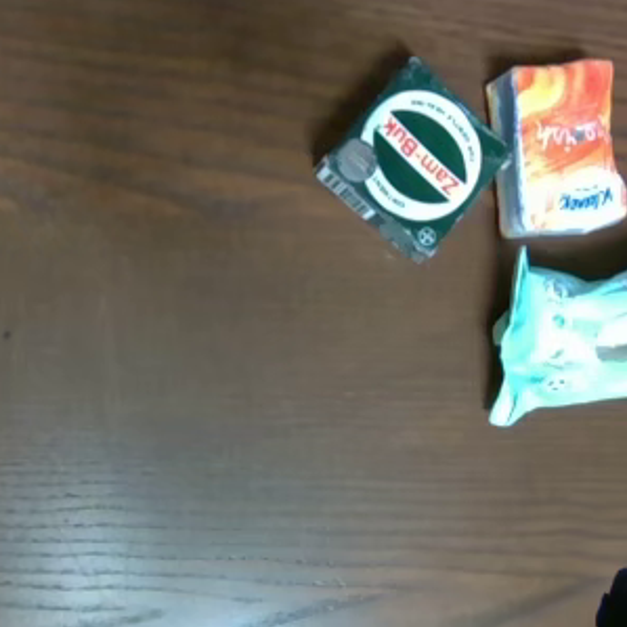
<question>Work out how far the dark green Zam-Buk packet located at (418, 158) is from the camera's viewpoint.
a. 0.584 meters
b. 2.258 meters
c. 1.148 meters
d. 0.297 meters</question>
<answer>d</answer>
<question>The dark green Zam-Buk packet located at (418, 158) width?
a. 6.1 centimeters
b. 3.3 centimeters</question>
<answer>a</answer>
